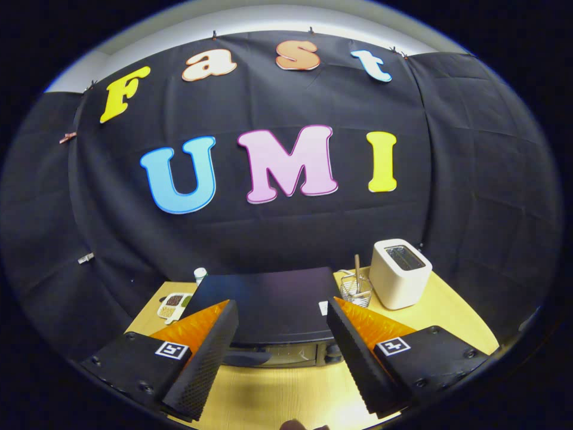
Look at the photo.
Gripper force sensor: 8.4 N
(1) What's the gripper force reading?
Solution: 8.4 N
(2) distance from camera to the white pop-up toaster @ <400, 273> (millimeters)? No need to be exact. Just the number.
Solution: 408
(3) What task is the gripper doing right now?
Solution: It isn't clear; the gripper is open and empty, facing the items on the table.
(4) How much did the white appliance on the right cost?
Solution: Can't tell from the photo.
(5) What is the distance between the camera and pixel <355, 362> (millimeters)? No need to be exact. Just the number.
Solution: 69
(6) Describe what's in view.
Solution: A two-fingered gripper points at a light wooden table holding a large black appliance, a white appliance and a few small items, with colourful letters reading "Fast UMI" on a black curtain behind.
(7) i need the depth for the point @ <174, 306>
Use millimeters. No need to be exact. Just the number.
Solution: 546
